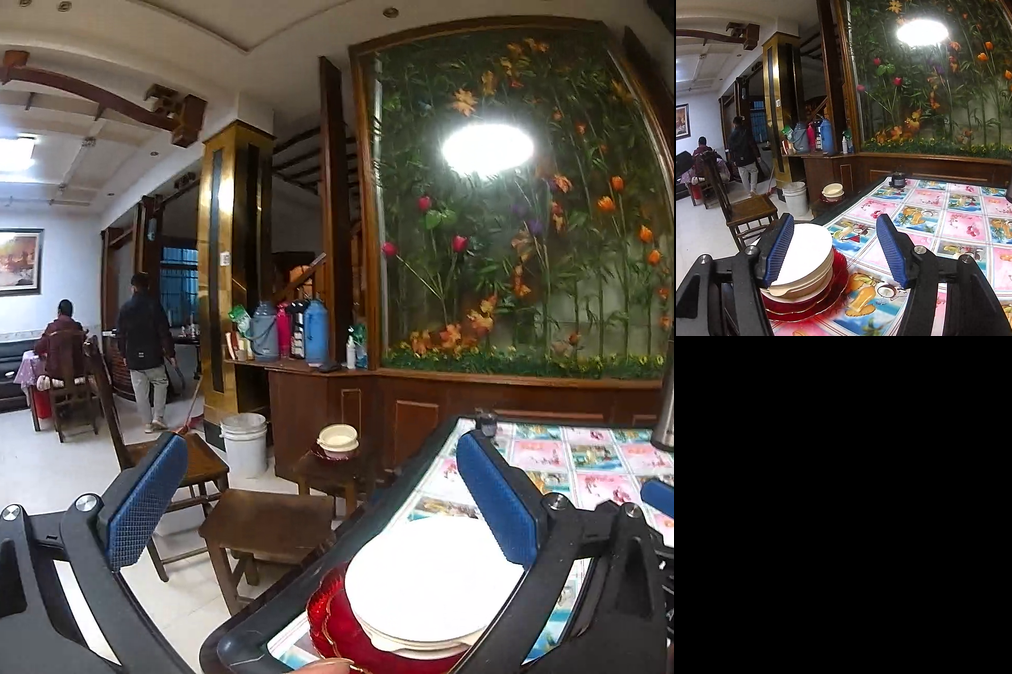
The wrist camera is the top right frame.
Q: what length is the white bucket at pixel [796, 197]
Measure in centimetres. A rough figure will do. Number only.
A: 43
Q: Quick one: depth of the chair at pixel [746, 203], in centimetres? A rough figure will do. Number only.
A: 136
